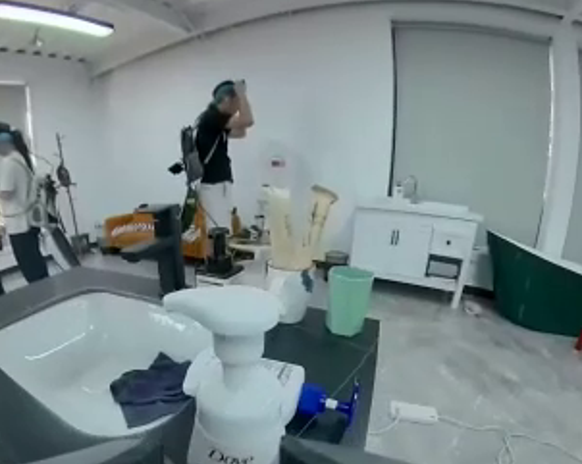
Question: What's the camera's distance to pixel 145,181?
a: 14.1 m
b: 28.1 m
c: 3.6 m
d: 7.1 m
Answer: c

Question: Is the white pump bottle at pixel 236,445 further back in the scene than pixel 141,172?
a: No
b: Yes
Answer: a

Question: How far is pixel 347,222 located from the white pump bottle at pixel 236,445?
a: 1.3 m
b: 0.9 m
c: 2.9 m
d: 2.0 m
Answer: c

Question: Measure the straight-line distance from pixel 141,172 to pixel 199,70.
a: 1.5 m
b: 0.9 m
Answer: a

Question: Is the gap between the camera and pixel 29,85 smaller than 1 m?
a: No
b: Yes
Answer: a

